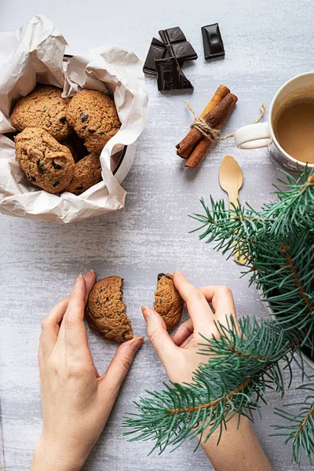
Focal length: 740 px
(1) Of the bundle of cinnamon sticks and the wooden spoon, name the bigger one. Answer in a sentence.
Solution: That's the wooden spoon.
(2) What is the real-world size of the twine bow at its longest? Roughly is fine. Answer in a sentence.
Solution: I'd put the twine bow at 0.07 m.
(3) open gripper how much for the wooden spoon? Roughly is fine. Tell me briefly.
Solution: Around 0.02 m across.
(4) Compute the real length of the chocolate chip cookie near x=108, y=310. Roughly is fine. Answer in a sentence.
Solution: I'd say 0.06 m.
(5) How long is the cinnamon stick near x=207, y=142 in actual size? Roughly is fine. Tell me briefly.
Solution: Estimated 0.08 m.
